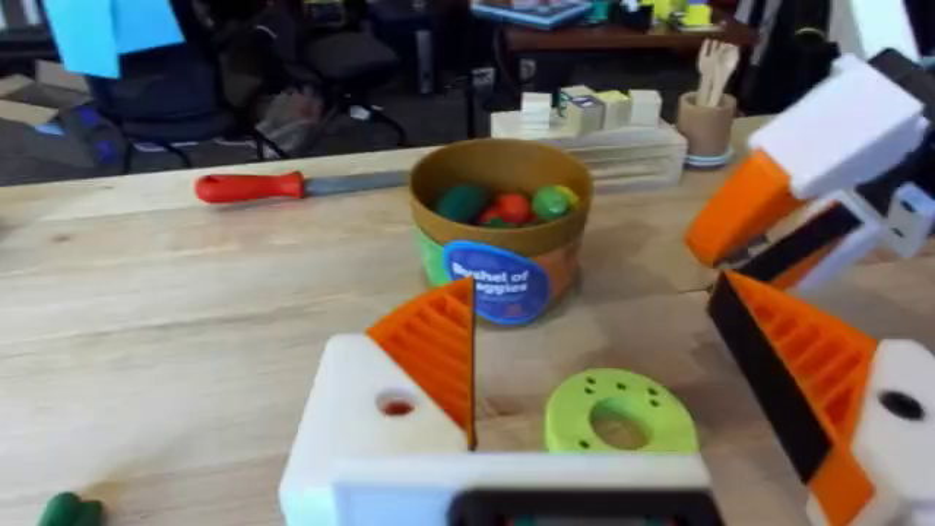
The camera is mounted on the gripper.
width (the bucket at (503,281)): 11.6 cm.
